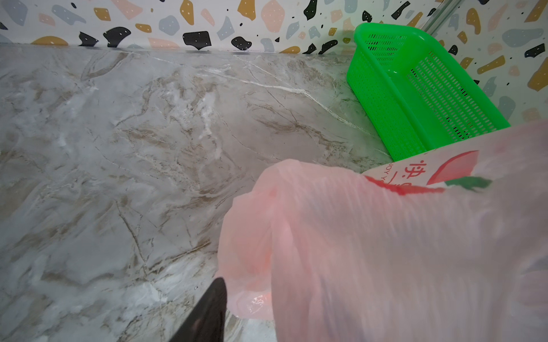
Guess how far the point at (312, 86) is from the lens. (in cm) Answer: 45.7
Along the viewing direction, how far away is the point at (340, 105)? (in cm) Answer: 45.4
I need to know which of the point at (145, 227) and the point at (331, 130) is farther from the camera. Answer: point at (331, 130)
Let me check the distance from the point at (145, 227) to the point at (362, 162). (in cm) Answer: 39.7
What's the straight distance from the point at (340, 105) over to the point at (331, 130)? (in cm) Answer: 8.4
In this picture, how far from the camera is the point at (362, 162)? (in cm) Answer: 40.0
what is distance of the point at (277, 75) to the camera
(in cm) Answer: 44.4
